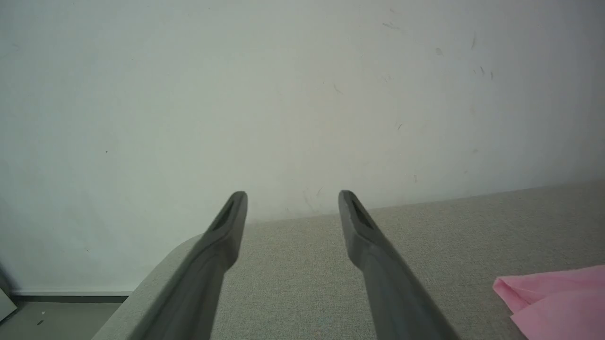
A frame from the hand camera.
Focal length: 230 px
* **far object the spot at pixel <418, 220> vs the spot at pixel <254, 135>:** the spot at pixel <254, 135>
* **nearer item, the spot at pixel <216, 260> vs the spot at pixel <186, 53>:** the spot at pixel <216, 260>
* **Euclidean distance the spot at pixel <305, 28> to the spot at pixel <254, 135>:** 9.8 in
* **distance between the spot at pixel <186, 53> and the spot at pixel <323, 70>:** 11.3 in
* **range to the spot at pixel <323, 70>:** 18.4 in
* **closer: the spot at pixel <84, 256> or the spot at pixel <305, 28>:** the spot at pixel <305, 28>
